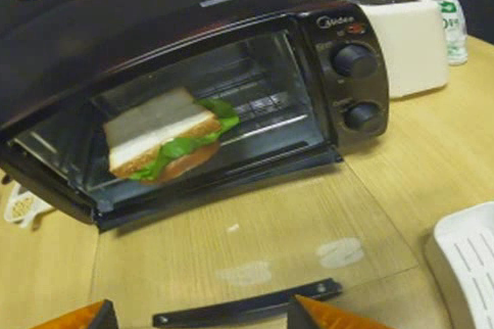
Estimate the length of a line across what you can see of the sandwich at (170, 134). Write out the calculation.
True size ≈ 13.0 cm
Edge pixels: (109, 165), (229, 105)
Size in the image = √((229 - 109)² + (165 - 105)²) = 134 px
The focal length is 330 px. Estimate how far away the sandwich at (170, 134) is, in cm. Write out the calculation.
Distance = focal length × true size / size in the image = 330 × 13.0 / 134 = 32.0 cm
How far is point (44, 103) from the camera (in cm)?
25.1
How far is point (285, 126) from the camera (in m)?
0.329
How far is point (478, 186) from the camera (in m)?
0.231
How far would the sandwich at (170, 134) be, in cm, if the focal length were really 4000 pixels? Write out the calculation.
Distance = focal length × true size / size in the image = 4000 × 13.0 / 134 = 388.1 cm
